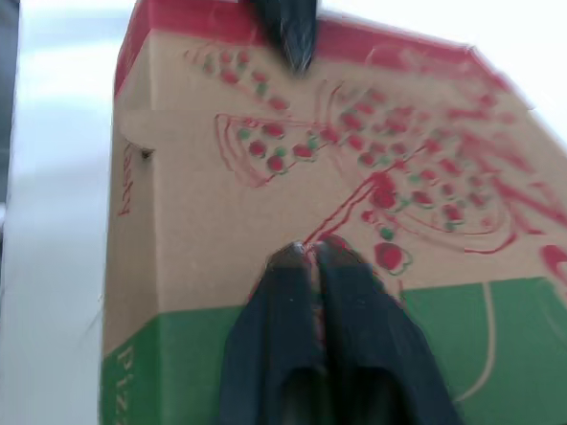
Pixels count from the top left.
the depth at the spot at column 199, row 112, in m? The spot at column 199, row 112 lies at roughly 0.13 metres from the camera.
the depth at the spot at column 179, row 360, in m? The spot at column 179, row 360 lies at roughly 0.08 metres from the camera.
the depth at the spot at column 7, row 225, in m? The spot at column 7, row 225 lies at roughly 0.21 metres from the camera.
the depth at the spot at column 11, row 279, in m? The spot at column 11, row 279 lies at roughly 0.19 metres from the camera.
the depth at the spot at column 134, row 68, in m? The spot at column 134, row 68 lies at roughly 0.15 metres from the camera.
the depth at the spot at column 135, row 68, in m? The spot at column 135, row 68 lies at roughly 0.15 metres from the camera.
